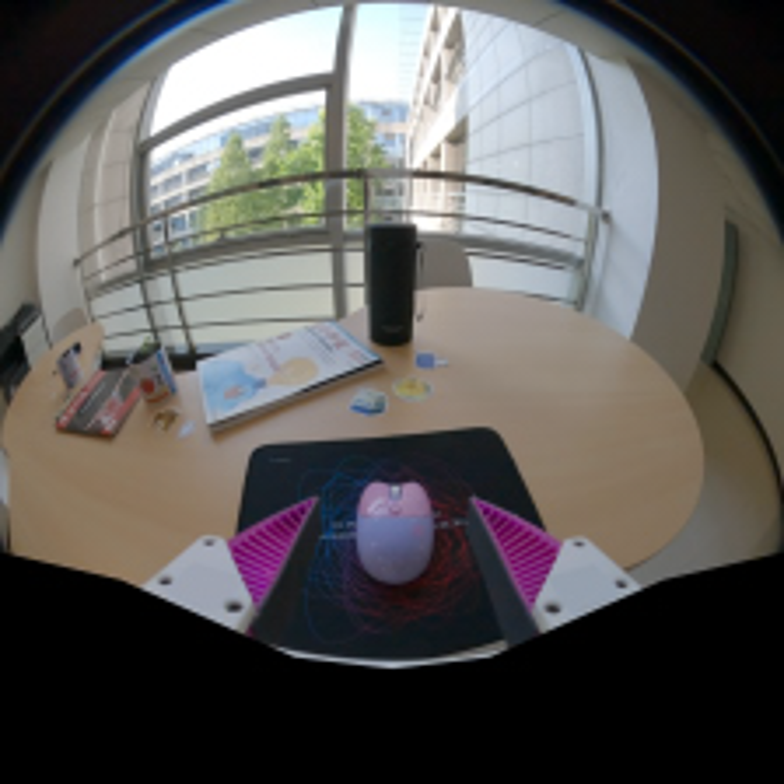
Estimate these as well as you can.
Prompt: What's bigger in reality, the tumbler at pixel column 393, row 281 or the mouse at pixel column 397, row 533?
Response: The tumbler

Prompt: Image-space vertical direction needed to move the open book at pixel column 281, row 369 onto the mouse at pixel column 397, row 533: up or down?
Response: Down

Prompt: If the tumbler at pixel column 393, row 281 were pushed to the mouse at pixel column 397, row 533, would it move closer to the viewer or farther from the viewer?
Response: Closer

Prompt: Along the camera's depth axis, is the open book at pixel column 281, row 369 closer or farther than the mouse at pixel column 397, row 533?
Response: Farther

